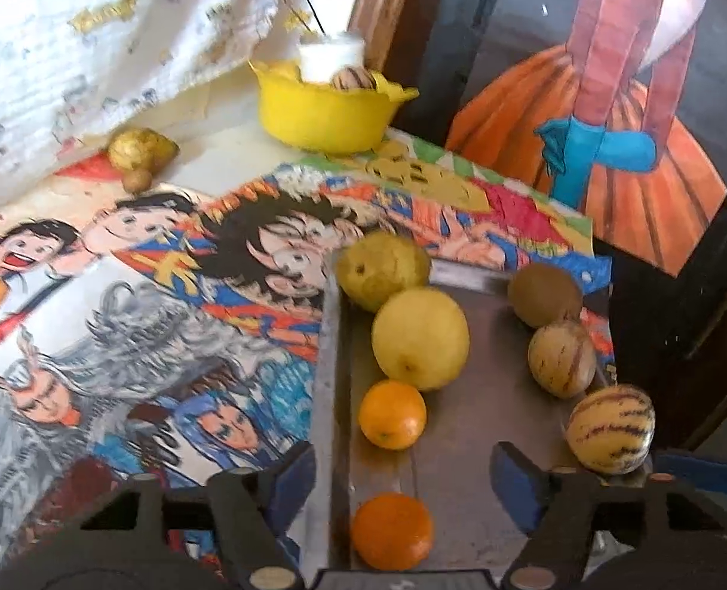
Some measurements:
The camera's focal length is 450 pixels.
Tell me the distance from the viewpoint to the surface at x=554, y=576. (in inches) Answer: 2.1
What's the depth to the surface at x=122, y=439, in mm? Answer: 173
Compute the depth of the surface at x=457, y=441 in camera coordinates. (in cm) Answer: 22.6
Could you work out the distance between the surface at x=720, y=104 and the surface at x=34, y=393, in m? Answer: 1.066
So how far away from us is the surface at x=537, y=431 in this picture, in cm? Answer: 24.4
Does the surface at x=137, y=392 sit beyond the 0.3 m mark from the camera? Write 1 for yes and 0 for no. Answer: 0
